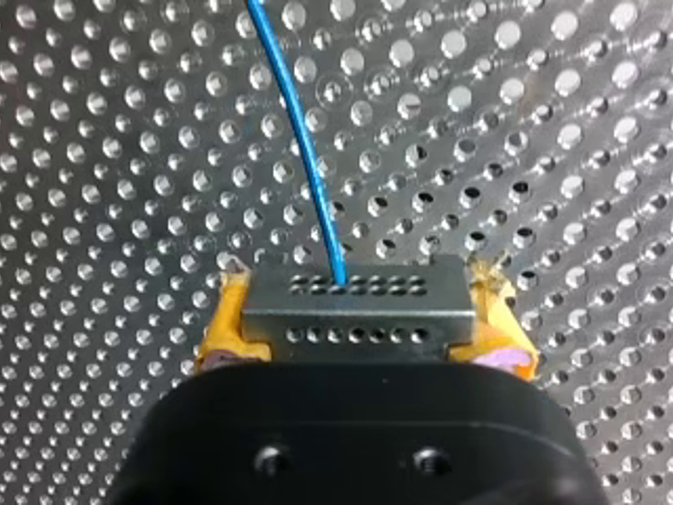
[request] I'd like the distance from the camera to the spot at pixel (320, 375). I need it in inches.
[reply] Approx. 3.4in
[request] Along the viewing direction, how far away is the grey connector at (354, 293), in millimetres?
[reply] Approx. 122mm
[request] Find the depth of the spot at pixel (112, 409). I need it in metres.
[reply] Approx. 0.373m
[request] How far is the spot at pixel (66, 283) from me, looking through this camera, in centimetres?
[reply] Approx. 34.0cm
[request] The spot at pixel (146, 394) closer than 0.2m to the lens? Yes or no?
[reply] No
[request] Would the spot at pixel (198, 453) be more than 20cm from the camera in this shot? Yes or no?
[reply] No
